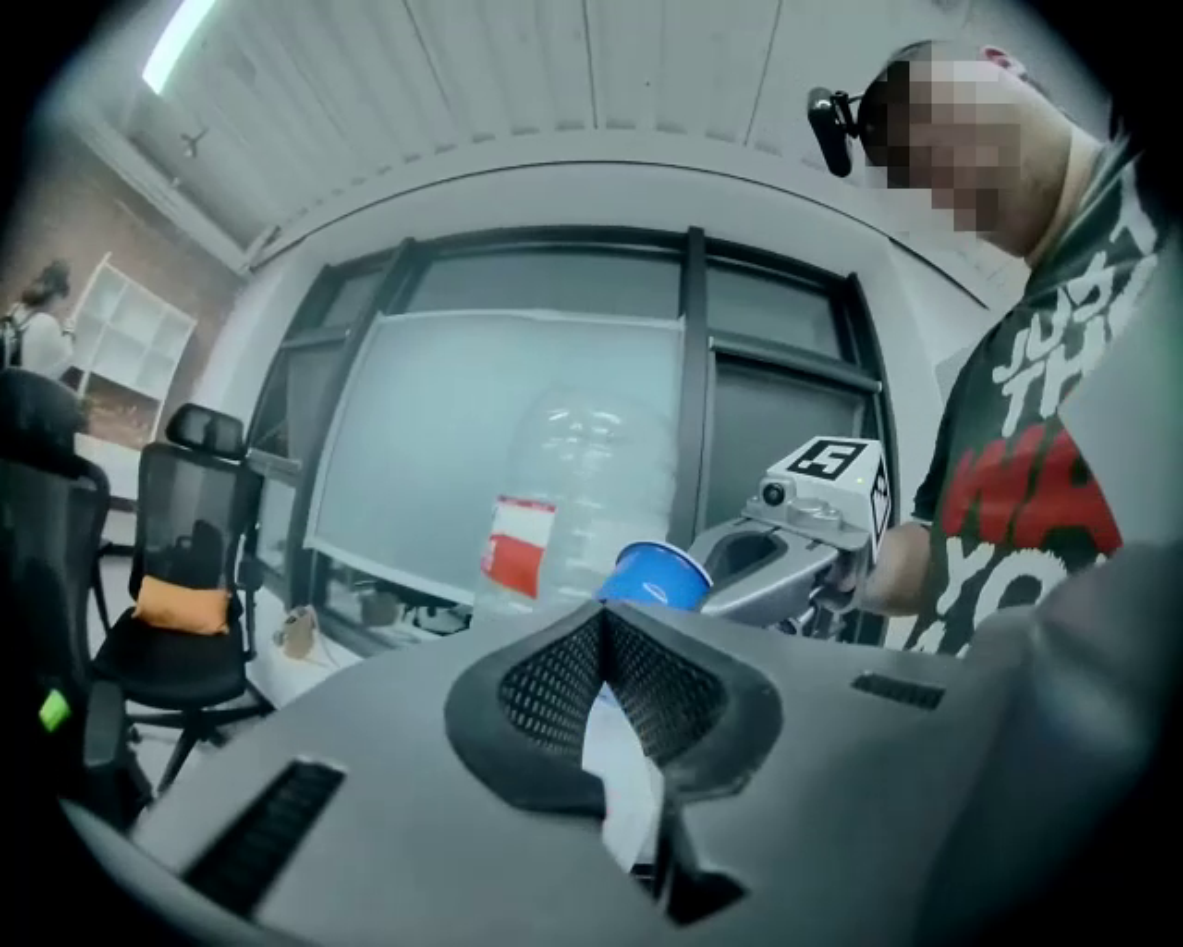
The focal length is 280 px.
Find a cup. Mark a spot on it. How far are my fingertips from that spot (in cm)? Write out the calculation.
Where the fingertips would meet: at (613, 598), depth ≈ 11.0 cm
Cup: at (658, 574), depth ≈ 14.5 cm
Forward = object depth − fingertip depth = 14.5 − 11.0 = 3.5 cm
Right of the fingertips ≈ 2.7 cm
Down from the fingertips ≈ 0.4 cm
Total distance = √(forward² + right² + down²) = √(3.5² + 2.7² + 0.4²) = 4.4 cm
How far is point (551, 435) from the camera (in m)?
0.321
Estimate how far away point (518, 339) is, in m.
1.127
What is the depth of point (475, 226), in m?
1.207
